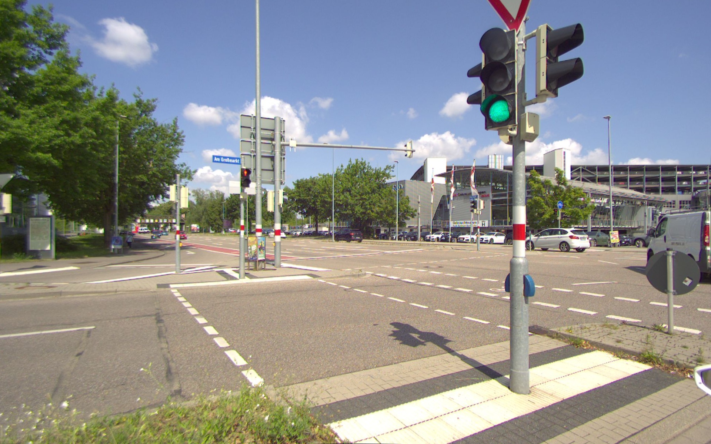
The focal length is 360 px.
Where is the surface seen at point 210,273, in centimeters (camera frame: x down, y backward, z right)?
(157, -1214, -494)

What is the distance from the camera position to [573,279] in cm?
1022

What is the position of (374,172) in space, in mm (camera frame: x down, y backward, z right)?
(-7978, -58433, 2590)

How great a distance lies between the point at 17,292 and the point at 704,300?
14.2 metres

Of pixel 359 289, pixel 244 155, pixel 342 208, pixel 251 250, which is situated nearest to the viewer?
pixel 359 289

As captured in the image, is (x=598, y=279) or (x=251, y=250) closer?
(x=598, y=279)

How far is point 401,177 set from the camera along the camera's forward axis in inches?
3032

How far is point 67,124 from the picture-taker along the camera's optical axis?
19.8 m

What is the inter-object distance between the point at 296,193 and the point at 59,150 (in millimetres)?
45955

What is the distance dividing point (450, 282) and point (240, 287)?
541cm

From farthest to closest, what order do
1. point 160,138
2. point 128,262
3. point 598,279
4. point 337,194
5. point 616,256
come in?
point 337,194 > point 160,138 > point 128,262 > point 616,256 > point 598,279

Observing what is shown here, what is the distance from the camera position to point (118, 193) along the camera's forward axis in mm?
30976

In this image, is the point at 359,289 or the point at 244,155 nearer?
the point at 359,289

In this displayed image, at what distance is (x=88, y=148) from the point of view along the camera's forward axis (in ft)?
67.5

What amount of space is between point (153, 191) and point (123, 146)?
46.7ft

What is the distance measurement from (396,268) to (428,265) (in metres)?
1.86

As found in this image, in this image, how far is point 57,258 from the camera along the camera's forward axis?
20183 mm

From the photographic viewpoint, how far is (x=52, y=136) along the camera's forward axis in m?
18.9

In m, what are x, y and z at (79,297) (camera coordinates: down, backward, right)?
(1.48, -7.70, -5.88)

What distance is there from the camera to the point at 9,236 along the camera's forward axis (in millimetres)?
24669

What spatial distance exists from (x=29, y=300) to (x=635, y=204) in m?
77.2

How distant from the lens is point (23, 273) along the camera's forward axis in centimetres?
1415

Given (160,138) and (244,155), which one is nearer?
(244,155)
